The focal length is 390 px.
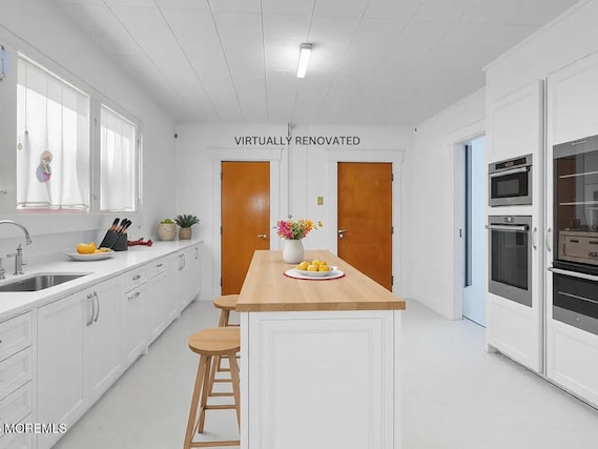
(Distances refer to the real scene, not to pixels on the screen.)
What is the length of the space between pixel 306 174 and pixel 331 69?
2.30 metres

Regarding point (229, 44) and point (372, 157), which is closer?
point (229, 44)

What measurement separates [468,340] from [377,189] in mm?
2687

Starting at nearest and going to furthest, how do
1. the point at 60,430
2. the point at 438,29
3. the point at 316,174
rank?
1. the point at 60,430
2. the point at 438,29
3. the point at 316,174

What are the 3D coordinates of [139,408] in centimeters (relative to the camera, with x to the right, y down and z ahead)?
(-101, 116, 249)

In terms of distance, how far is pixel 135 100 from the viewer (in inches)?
162

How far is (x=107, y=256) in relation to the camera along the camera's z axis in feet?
10.1

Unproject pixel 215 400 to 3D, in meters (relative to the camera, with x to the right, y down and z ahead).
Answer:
(-0.55, 1.17, 2.62)

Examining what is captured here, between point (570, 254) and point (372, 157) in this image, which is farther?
point (372, 157)

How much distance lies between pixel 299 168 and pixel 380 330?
4393 millimetres

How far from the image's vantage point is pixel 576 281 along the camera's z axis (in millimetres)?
2550

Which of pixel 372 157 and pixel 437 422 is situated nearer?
pixel 437 422

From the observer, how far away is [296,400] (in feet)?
5.52

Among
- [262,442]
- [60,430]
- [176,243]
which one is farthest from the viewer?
[176,243]

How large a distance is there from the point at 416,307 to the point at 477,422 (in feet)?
10.1

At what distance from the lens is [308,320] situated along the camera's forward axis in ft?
5.51

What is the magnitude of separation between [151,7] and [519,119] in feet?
9.14

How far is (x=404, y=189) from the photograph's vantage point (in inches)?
237

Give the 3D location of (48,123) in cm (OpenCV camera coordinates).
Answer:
(-170, -69, 268)

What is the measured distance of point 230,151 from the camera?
5762 millimetres

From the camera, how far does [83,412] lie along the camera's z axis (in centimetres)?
223

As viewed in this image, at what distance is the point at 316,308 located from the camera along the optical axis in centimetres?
165

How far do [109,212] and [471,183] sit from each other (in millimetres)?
4132
